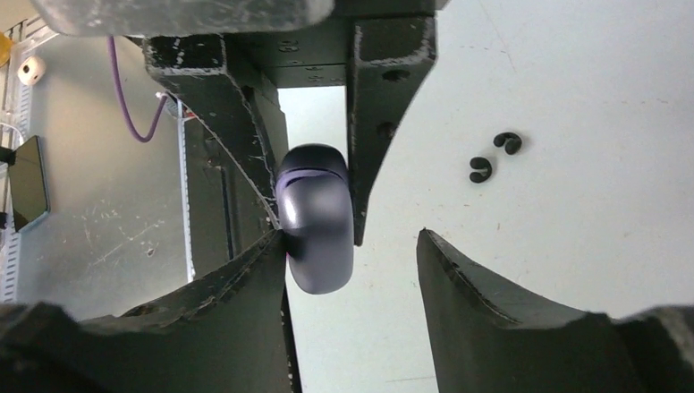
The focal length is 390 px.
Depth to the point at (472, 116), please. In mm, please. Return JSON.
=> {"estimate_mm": 412}
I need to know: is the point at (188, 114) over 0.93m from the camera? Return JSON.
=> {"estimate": false}
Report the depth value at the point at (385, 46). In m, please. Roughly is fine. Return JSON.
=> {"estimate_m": 0.10}
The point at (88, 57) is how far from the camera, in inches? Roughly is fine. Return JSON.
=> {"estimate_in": 27}
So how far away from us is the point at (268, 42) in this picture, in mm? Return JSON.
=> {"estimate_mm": 113}
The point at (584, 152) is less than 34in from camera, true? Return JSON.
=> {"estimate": true}
